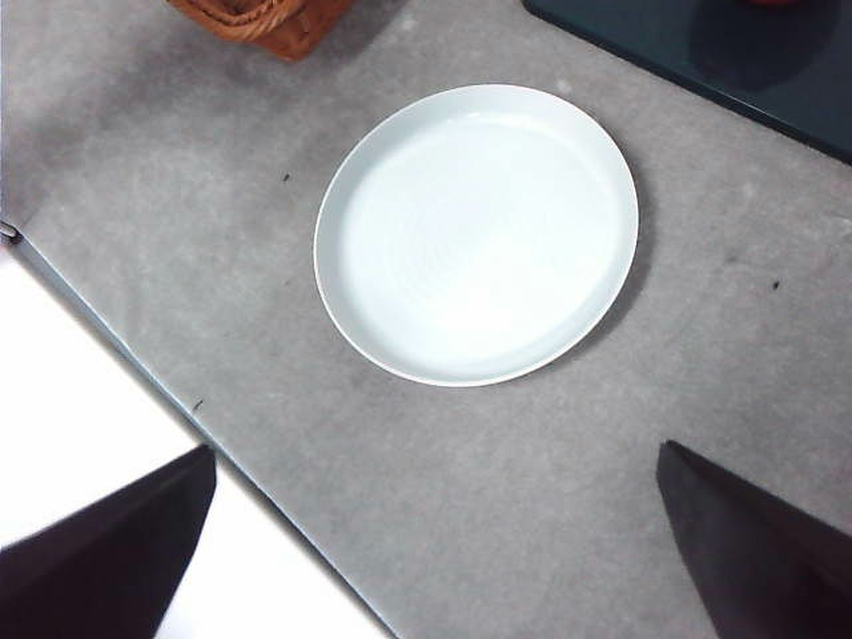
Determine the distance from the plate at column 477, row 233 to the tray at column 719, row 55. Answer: roughly 6.8 inches
